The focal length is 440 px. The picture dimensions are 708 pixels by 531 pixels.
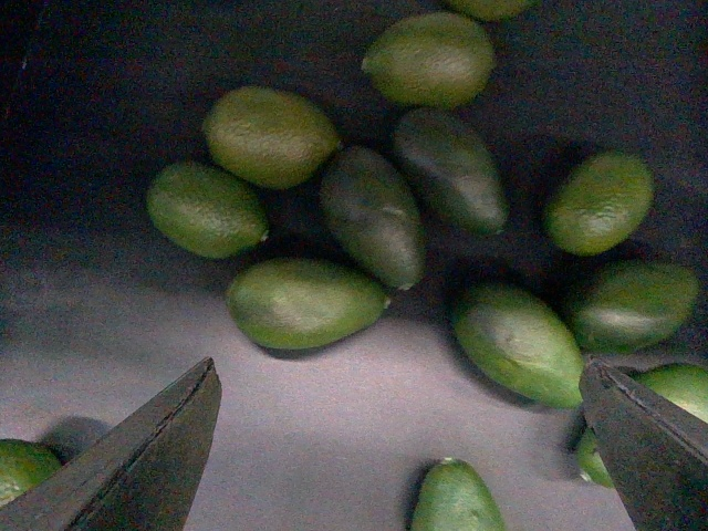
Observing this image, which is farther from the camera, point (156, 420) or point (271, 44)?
point (271, 44)

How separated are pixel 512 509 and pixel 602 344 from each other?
0.373 feet

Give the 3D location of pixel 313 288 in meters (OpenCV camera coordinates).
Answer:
(-0.024, 0.010, 0.253)

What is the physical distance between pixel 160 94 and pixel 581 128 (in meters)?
0.31

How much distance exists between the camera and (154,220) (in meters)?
0.27

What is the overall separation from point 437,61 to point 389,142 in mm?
60

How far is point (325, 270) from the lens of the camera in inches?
10.30

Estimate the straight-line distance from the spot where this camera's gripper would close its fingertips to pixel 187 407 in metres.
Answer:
0.04

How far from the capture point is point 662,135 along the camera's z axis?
0.33 meters

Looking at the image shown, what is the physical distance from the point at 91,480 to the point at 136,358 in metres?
0.25

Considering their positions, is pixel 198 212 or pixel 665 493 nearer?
pixel 665 493

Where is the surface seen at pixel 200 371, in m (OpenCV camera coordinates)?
(-0.031, 0.020, 0.090)

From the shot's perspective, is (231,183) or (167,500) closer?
(167,500)

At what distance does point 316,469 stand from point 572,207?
0.23 metres

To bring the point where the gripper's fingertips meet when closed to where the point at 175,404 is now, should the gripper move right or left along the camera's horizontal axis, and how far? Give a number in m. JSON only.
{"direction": "left", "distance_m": 0.040}

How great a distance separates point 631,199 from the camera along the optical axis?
267mm

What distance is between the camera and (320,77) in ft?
1.06

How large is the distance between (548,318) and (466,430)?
88 mm

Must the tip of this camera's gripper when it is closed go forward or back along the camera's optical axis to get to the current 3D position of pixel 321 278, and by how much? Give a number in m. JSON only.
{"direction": "forward", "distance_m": 0.156}

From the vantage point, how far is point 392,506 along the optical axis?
267 millimetres

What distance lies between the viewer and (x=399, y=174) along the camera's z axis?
281 millimetres

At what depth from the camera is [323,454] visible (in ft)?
0.90

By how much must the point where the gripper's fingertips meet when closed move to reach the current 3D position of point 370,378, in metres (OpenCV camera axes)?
(0.002, 0.047, 0.185)

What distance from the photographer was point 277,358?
0.29 metres

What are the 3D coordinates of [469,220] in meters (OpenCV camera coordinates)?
(0.072, -0.031, 0.275)
